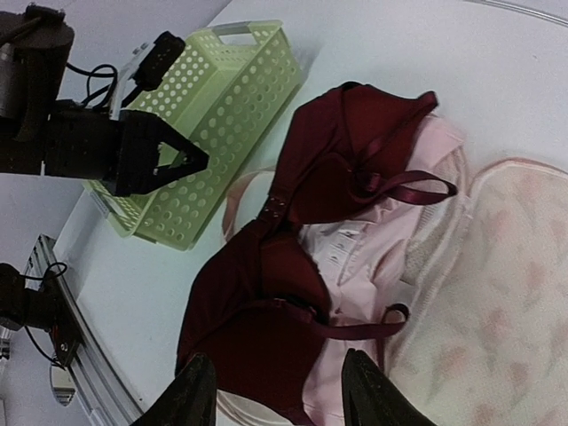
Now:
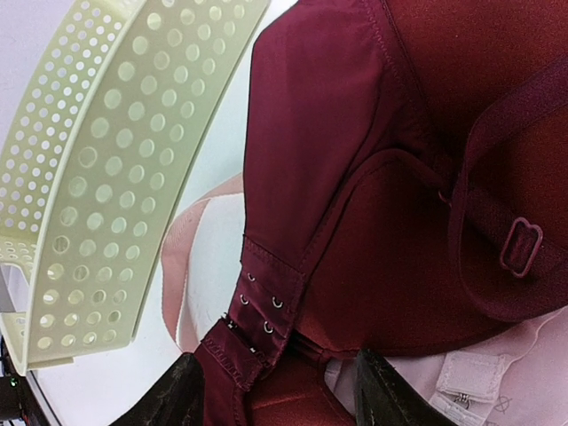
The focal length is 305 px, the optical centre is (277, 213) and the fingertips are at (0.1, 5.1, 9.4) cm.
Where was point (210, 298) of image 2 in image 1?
[247, 216]
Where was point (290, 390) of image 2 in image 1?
[280, 239]
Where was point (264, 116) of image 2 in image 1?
[292, 135]
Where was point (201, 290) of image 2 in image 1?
[242, 213]
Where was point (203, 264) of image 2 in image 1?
[247, 201]
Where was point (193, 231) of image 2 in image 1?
[245, 187]
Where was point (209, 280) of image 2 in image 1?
[249, 208]
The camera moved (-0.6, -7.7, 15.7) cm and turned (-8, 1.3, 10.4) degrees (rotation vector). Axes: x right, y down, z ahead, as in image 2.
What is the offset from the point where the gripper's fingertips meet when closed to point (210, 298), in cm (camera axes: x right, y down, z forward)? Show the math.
Same point in image 1: (247, 216)
Lens distortion: small
With the camera's turn undone = (247, 216) rotated by (8, -1.3, -10.4) degrees = (237, 179)
Shift in y = 179 - 298 = -119 px
Pixels from centre = 179 - 213 = -34 px
Depth = (focal length · move down - pixels from centre · move ahead) / shift = (305 · (-7.7) - (-34) · 15.7) / (-119) = (-2348.5 - (-533.8)) / (-119) = -1814.7 / (-119) = 15.2 cm
Right of the camera ≈ -3.5 cm
Down from the camera ≈ 4.4 cm
Offset = (right, down, depth) - fingertips = (-3.5, 4.4, 15.2) - (0.1, 5.1, 9.4) = (-3.6, -0.7, 5.8) cm
Is that point where the fingertips would close? no
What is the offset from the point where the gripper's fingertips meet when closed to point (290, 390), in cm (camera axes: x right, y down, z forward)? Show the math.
Same point in image 1: (280, 239)
Lens distortion: too large to triangulate
Depth by eye ≈ 9.6 cm
Right of the camera ≈ 0.4 cm
Down from the camera ≈ 6.3 cm
Offset = (right, down, depth) - fingertips = (0.4, 6.3, 9.6) - (0.1, 5.1, 9.4) = (0.3, 1.2, 0.2) cm
Is that point where the fingertips would close? maybe
